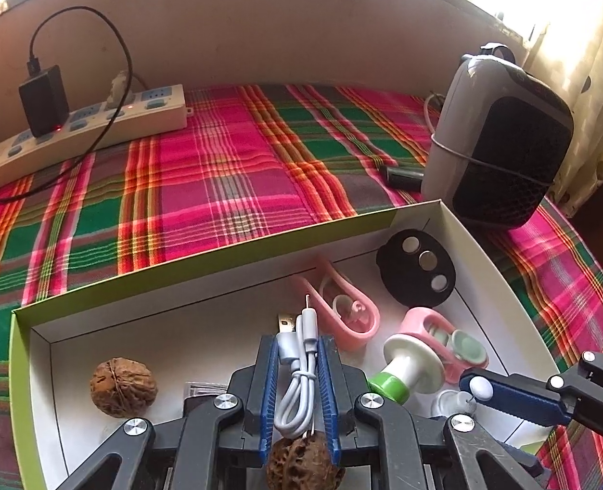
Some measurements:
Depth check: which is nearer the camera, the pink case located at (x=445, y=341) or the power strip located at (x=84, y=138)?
The pink case
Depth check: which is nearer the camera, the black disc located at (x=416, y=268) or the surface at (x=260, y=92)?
The black disc located at (x=416, y=268)
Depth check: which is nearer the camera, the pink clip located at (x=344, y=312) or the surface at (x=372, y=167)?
The pink clip located at (x=344, y=312)
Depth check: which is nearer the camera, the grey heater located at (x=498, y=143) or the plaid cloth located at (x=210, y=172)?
The grey heater
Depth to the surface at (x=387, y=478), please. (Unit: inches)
1.9 in
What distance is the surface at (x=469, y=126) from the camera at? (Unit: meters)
0.154 m
